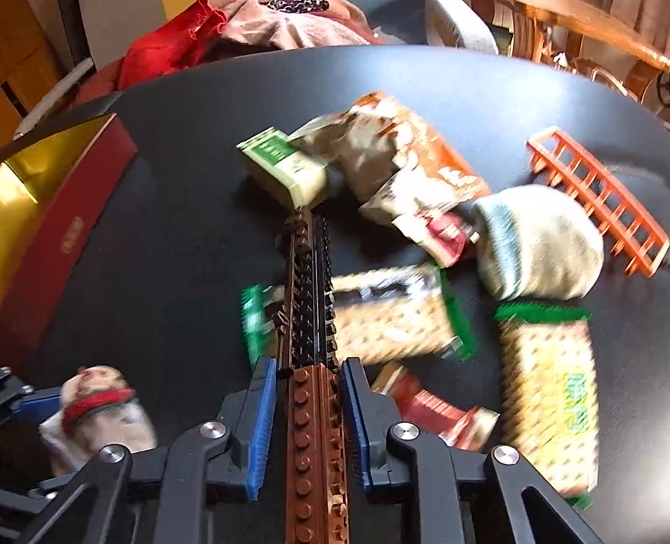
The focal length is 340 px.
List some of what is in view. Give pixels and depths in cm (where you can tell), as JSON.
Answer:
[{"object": "red packet", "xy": [433, 414], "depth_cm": 13.3}, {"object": "small green box", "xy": [286, 164], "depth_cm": 21.1}, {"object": "pale rolled sock", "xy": [537, 245], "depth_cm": 15.7}, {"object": "orange plastic rack", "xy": [597, 202]}, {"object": "crumpled snack bag", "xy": [395, 153], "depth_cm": 18.1}]

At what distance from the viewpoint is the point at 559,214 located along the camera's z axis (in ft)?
0.514

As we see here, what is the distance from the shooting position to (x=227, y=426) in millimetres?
78

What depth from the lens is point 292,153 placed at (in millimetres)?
216

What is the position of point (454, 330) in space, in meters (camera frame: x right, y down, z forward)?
(0.058, 0.028, 0.152)

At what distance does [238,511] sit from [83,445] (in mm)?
85

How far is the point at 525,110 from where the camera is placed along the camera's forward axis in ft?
0.888

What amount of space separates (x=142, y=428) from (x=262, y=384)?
8.8 cm

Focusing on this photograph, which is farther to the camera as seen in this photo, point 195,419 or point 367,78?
point 367,78

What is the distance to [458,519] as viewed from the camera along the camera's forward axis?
5.1cm

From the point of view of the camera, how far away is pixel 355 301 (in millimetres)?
164

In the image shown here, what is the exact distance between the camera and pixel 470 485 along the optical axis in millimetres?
67

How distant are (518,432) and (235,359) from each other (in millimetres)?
151

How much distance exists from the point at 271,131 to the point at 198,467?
22.9 centimetres

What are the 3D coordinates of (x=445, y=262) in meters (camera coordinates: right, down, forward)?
(0.057, -0.005, 0.165)

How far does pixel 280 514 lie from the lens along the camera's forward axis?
130mm

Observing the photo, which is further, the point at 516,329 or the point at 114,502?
the point at 516,329

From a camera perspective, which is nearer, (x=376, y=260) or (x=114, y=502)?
(x=114, y=502)
